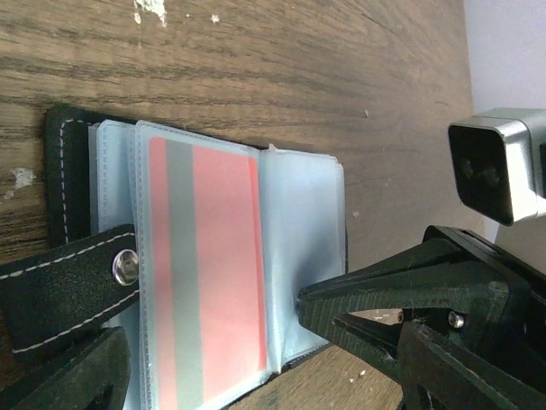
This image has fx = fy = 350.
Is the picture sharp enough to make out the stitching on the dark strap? Yes, the pale stitching along the strap is clear enough to see.
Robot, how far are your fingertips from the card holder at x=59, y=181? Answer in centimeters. 7.1 cm
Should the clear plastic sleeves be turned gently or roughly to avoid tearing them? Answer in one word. Gently
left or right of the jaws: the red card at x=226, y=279 left
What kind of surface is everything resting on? A worn, brown wood-grain surface
